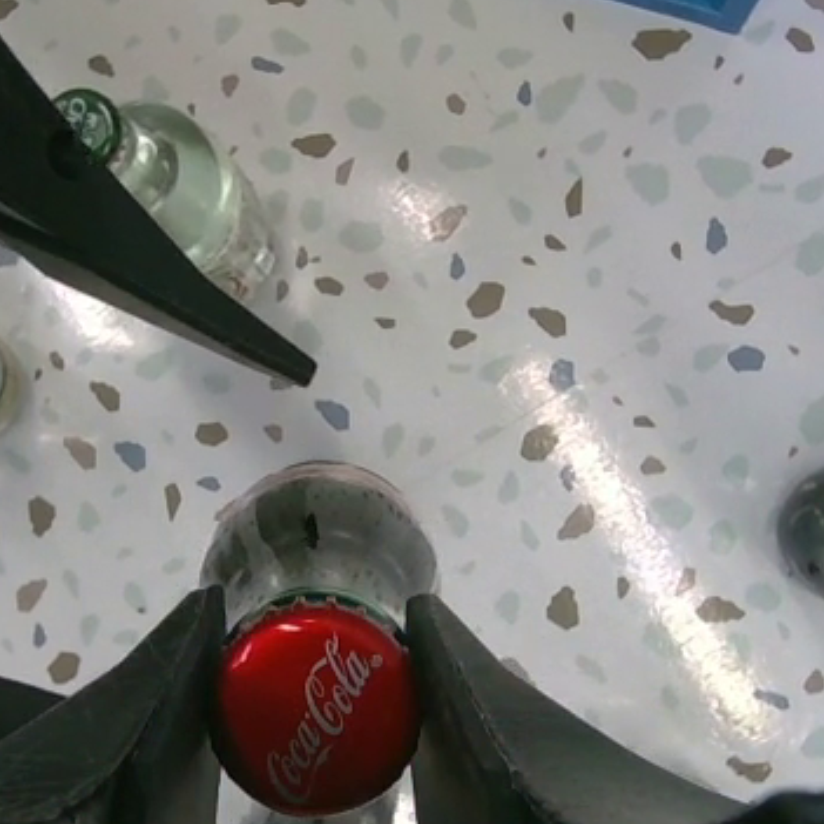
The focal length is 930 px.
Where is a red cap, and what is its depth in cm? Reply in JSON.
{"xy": [315, 705], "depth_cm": 11.1}
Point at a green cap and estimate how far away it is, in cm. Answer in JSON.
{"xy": [85, 106], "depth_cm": 28.1}
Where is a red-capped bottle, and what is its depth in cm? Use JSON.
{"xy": [320, 555], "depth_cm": 15.4}
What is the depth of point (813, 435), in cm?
41.0
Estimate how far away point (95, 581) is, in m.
0.463
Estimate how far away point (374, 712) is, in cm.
9.2
